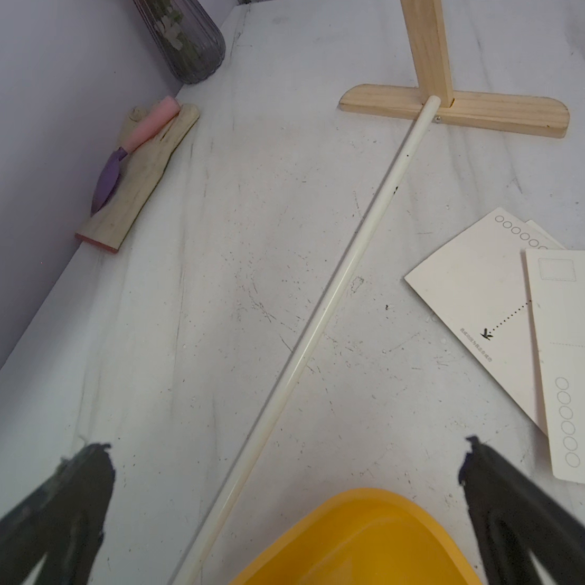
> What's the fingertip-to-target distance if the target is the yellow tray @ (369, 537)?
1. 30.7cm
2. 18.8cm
2
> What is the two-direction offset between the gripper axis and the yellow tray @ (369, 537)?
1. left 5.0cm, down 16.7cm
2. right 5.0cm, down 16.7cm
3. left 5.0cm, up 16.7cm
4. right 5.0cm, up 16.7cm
2
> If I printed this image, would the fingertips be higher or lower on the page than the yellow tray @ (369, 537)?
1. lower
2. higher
2
